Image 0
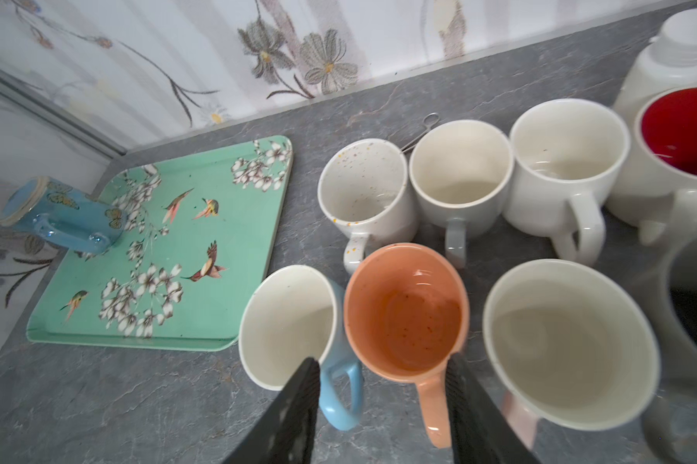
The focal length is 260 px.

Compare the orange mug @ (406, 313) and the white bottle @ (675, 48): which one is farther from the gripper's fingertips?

The white bottle.

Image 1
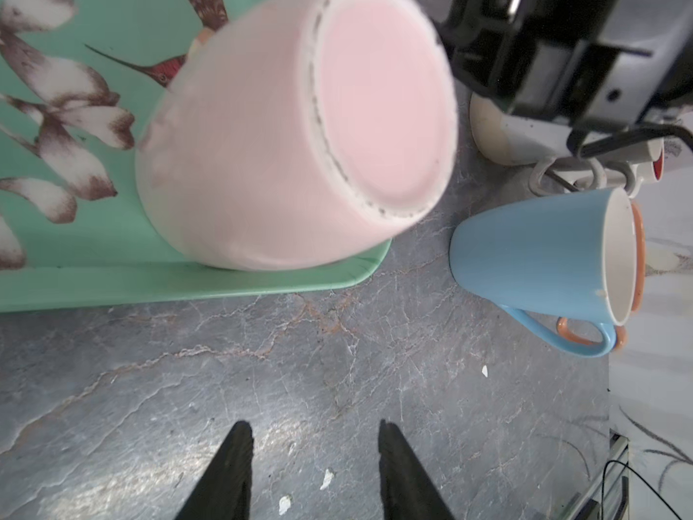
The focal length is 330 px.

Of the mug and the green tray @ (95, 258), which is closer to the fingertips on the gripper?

The green tray.

